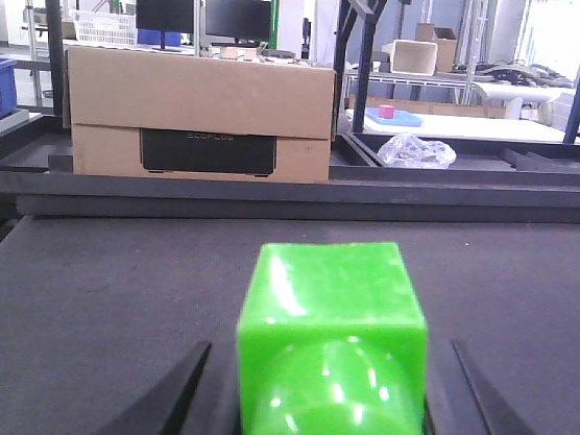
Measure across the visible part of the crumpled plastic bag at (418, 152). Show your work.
Real span ≈ 25.7 cm
Edge pixels: (379, 150), (456, 155)
Span in the image = √((456 - 379)² + (155 - 150)²) = 77 px
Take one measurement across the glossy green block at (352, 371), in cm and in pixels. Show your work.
Real span ≈ 3.2 cm
Edge pixels: (239, 372), (425, 371)
Span in the image = √((425 - 239)² + (372 - 371)²) = 186 px
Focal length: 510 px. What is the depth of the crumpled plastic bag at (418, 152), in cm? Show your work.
Depth = focal length × real span / span in the image = 510 × 25.7 / 77 = 170.2 cm
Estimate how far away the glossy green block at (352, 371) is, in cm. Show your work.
Depth = focal length × real span / span in the image = 510 × 3.2 / 186 = 8.8 cm
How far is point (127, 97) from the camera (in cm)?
87.2
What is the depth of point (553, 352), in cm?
66.6
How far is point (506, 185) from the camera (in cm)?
129.6
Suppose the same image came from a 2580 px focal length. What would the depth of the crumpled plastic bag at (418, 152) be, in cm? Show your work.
Depth = focal length × real span / span in the image = 2580 × 25.7 / 77 = 861.1 cm
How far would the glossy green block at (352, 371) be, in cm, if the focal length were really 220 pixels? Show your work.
Depth = focal length × real span / span in the image = 220 × 3.2 / 186 = 3.8 cm
